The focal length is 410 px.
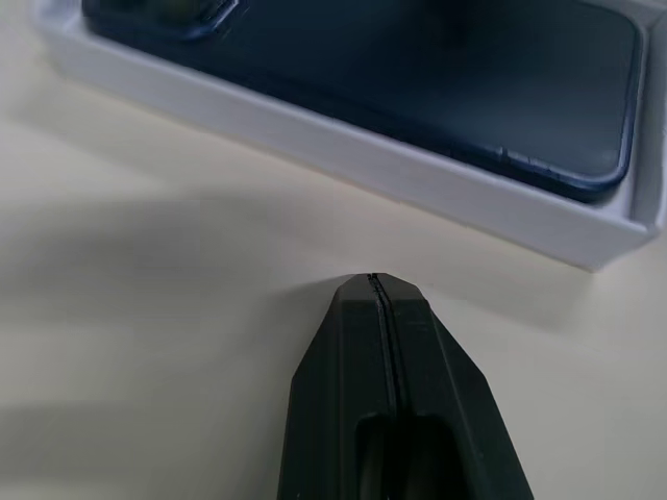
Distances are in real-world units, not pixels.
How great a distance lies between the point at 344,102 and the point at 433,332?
0.06 metres

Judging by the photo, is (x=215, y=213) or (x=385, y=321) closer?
(x=385, y=321)

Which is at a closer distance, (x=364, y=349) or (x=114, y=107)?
(x=364, y=349)

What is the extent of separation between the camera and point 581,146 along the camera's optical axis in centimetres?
9.8

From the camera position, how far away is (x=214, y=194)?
0.358 feet

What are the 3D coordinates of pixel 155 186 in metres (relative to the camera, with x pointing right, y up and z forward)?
(-0.048, 0.017, 0.109)

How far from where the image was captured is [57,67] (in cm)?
12.3

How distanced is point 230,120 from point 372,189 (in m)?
0.04

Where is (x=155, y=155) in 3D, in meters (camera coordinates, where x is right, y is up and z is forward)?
(-0.049, 0.027, 0.113)

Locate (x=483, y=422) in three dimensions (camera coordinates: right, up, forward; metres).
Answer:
(0.021, -0.024, 0.058)

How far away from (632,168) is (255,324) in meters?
0.10

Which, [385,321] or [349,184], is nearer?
[385,321]

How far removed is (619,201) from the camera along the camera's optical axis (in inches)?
3.96

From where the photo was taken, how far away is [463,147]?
0.10 meters

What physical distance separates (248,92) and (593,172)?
85mm

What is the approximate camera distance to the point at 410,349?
0.213ft

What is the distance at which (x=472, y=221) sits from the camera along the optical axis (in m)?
0.11

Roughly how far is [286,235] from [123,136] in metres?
0.06

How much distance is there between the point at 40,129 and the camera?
0.378 feet

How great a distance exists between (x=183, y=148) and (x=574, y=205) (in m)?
0.10

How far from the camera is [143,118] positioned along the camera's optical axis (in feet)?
0.39
